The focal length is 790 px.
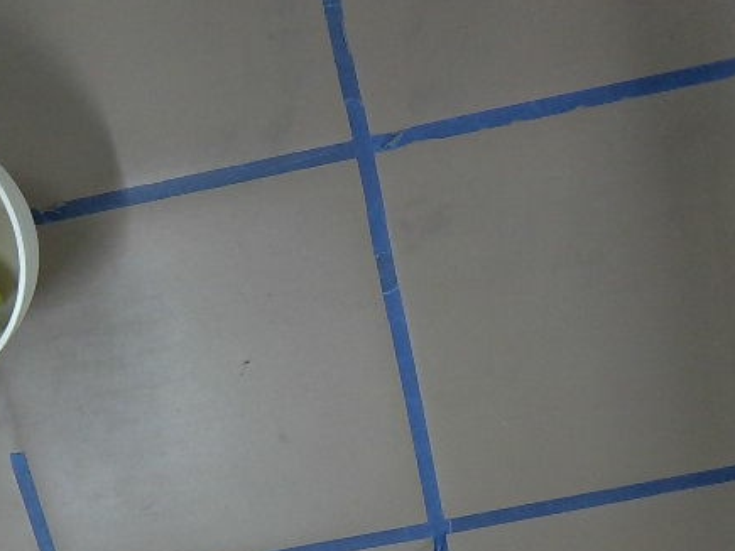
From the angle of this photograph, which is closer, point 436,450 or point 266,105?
point 266,105

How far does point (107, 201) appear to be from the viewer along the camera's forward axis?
454mm

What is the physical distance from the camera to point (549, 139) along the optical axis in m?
0.447

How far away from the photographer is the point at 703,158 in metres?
0.449

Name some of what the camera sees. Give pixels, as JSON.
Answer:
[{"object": "bowl", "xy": [10, 217]}]

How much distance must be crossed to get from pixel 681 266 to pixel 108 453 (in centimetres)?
36.2

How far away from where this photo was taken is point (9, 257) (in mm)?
457

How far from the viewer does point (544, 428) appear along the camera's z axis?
47.6cm

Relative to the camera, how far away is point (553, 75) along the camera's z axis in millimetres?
441

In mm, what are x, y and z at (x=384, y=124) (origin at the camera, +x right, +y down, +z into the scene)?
(9, -85, 446)

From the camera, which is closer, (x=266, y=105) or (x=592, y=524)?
(x=266, y=105)

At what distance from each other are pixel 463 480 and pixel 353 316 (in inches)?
4.90

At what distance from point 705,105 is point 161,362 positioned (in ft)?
1.134

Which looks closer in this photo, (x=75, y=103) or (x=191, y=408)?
(x=75, y=103)

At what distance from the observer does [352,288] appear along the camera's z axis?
46.2cm

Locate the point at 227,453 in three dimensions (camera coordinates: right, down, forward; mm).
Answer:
(-87, 110, 480)

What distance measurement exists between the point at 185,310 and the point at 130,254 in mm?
45

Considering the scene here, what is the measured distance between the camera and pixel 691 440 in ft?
1.566
